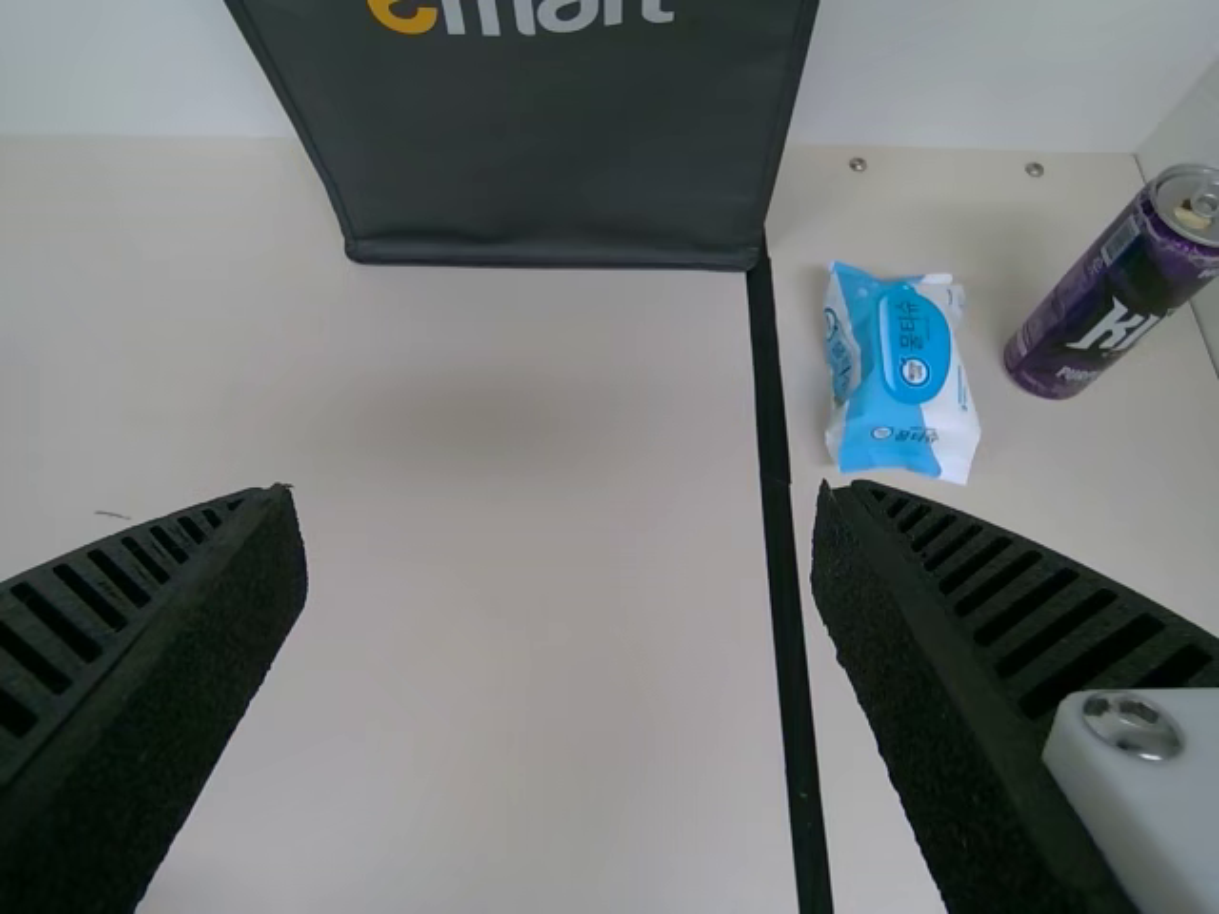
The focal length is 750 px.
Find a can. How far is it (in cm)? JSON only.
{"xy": [1105, 294], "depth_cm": 41.1}
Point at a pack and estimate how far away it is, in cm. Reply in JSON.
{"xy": [896, 391], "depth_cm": 43.5}
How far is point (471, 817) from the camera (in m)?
0.384
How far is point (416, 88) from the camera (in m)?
0.404
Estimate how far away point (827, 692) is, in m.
0.414
